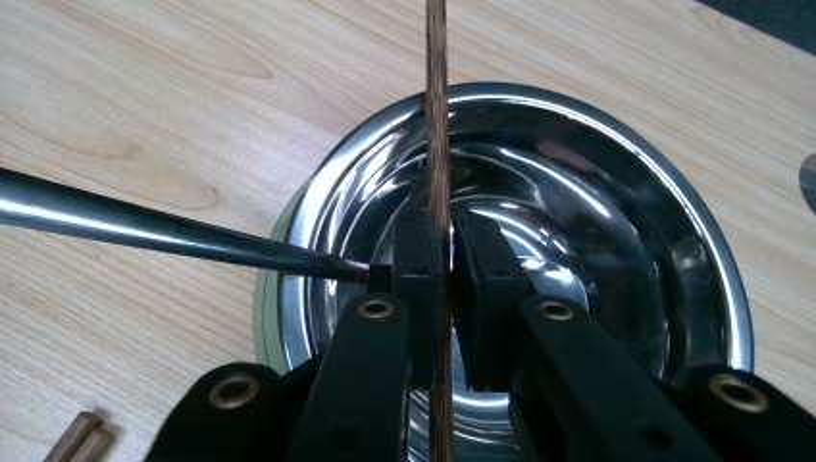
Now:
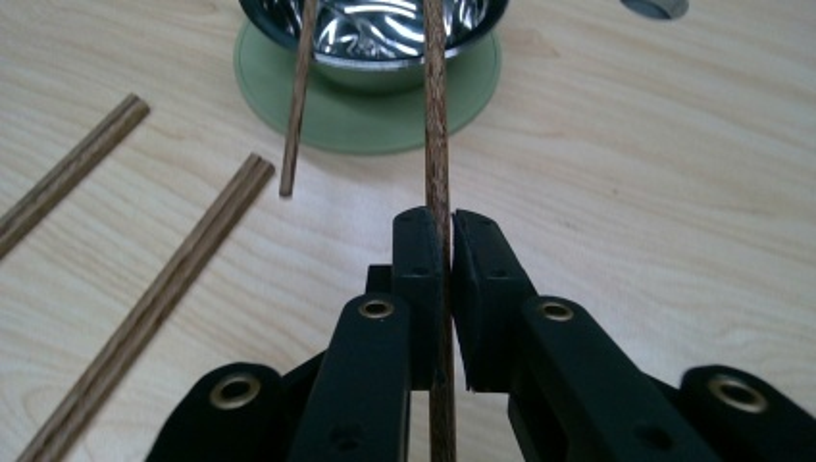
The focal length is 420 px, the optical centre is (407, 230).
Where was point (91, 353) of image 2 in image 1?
out of view
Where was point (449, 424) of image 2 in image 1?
on the gripper
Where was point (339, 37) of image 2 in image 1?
hidden
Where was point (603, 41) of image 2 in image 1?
[788, 282]
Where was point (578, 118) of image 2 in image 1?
hidden
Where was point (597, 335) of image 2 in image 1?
on the gripper
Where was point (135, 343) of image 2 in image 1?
out of view
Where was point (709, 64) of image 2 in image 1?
out of view
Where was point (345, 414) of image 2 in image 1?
on the gripper
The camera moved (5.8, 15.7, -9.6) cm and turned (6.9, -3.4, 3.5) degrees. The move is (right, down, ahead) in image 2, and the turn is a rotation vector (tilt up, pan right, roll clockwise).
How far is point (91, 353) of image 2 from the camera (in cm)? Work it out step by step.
In image 1: out of view, so can't triangulate
Depth by eye ≈ 17.3 cm
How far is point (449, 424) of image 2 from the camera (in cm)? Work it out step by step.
In image 1: it moves with the camera, so can't triangulate
Depth by eye ≈ 8.8 cm
